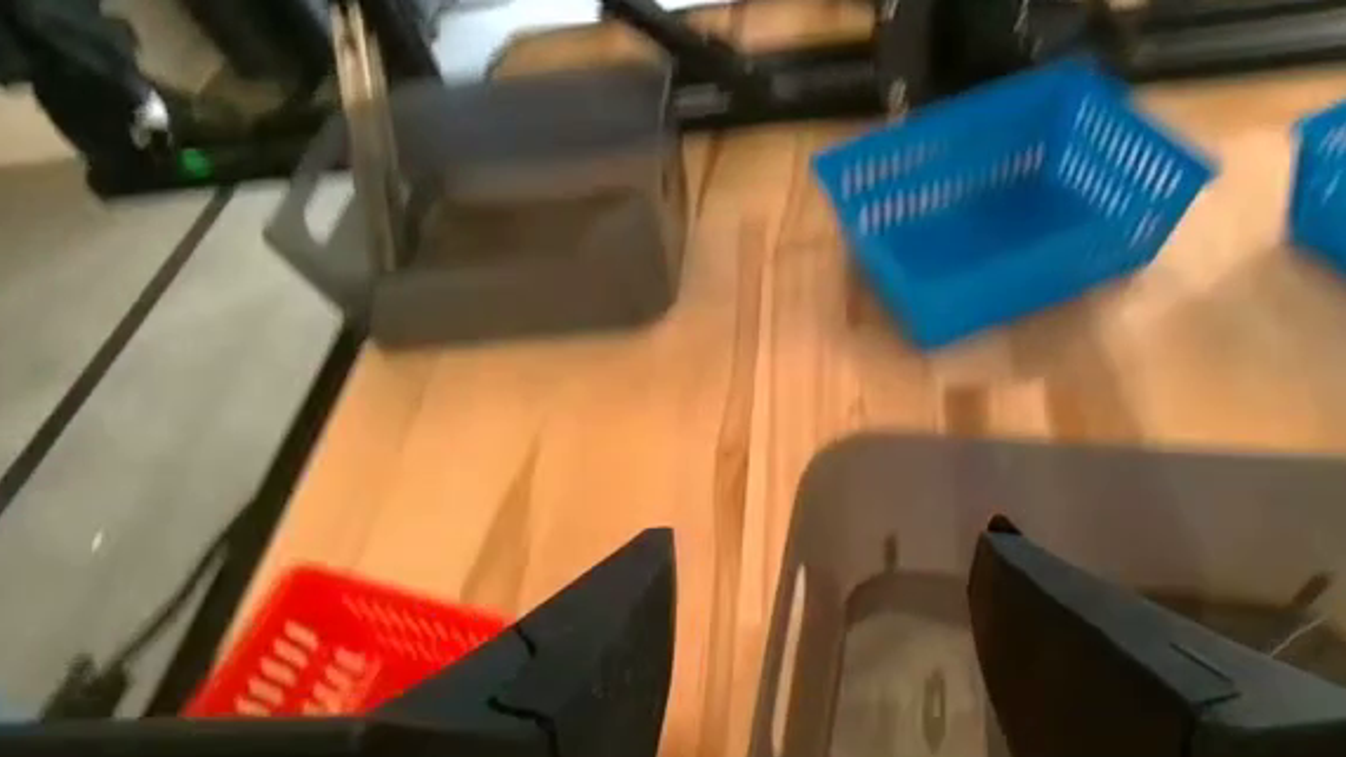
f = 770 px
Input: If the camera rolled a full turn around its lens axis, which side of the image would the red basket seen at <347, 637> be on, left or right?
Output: left
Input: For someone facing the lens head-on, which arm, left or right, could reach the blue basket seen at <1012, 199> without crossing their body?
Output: left
